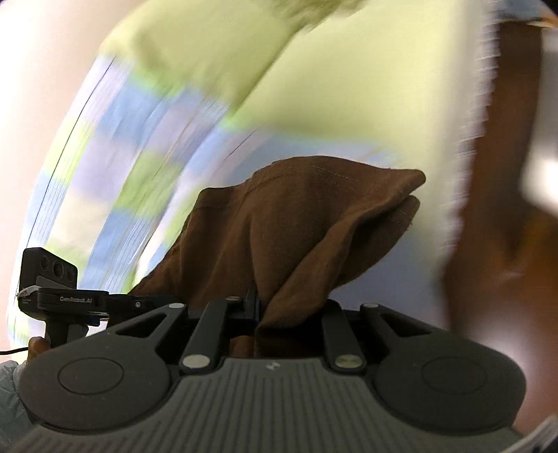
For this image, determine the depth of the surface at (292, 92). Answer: 612 millimetres.
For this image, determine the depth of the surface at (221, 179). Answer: 580 millimetres.
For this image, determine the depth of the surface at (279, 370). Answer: 54 millimetres.
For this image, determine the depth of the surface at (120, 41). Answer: 483 millimetres.
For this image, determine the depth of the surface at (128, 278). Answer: 722 millimetres.
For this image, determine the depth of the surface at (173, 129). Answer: 666 millimetres.
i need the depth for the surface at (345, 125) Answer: 445 millimetres.
